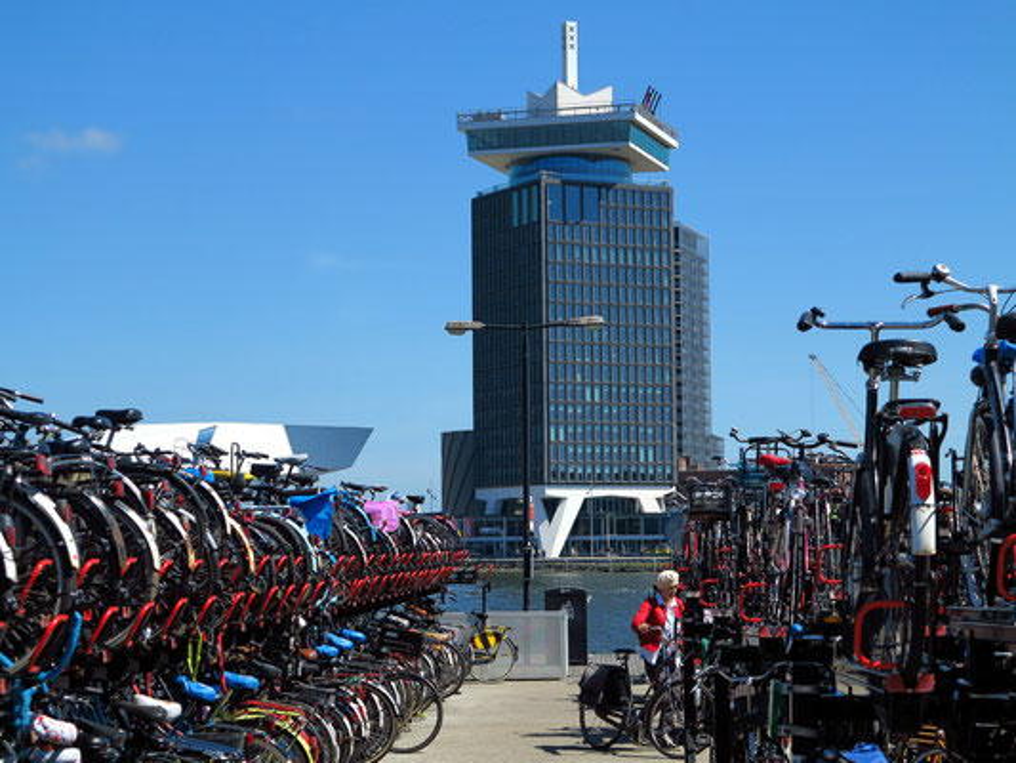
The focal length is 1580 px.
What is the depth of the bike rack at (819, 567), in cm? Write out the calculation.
Opposite edges: (829, 543), (827, 584)
True size ≈ 34.6 cm
Apparent size = √((829 - 827)² + (584 - 543)²) = 41 px
Depth = focal length · true size / apparent size = 1580 · 34.6 / 41 = 1333.4 cm
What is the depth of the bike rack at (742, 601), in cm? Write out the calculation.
Opposite edges: (751, 581), (749, 623)
True size ≈ 40.4 cm
Apparent size = √((751 - 749)² + (623 - 581)²) = 42 px
Depth = focal length · true size / apparent size = 1580 · 40.4 / 42 = 1519.8 cm
